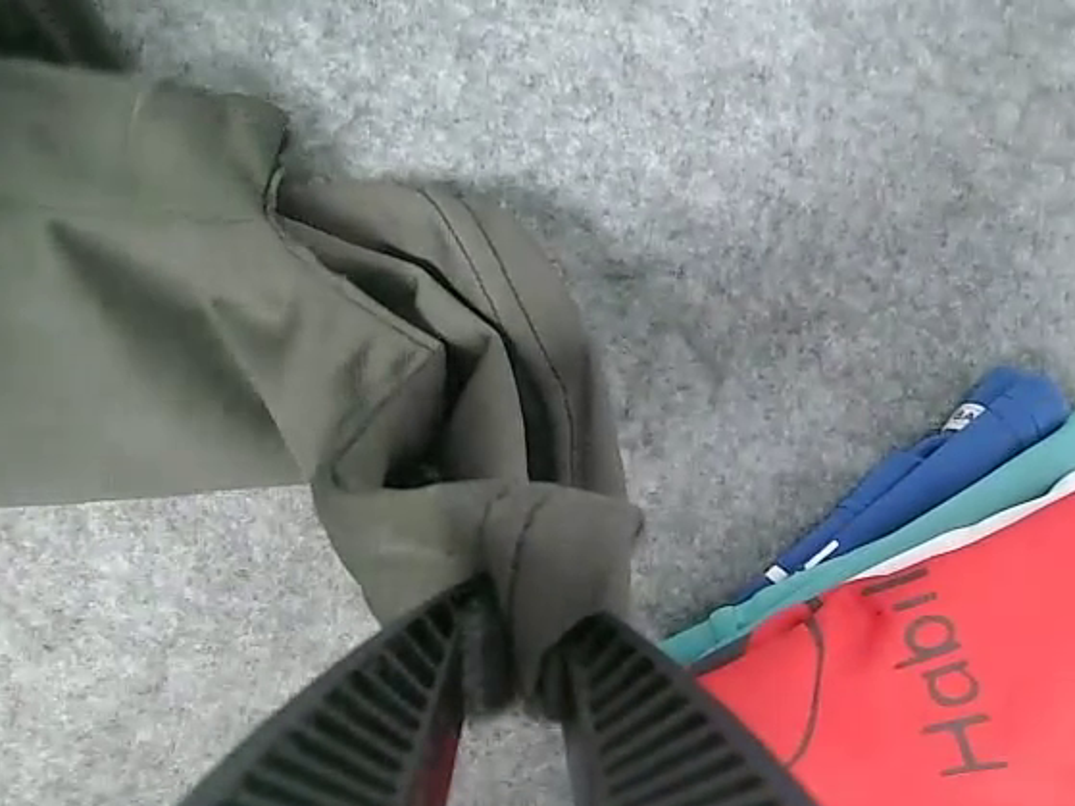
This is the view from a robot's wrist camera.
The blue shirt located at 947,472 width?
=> about 2.2 cm
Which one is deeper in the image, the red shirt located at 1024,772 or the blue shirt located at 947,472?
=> the blue shirt
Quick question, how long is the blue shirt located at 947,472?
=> about 10.1 cm
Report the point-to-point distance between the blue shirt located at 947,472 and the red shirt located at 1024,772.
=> about 8.3 cm
